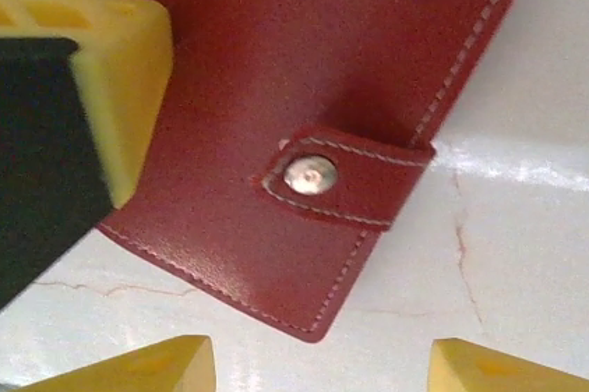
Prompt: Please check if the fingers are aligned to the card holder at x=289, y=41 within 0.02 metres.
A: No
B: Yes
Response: A: No

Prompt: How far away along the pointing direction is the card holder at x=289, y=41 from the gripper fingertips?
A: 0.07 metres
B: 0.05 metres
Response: B: 0.05 metres

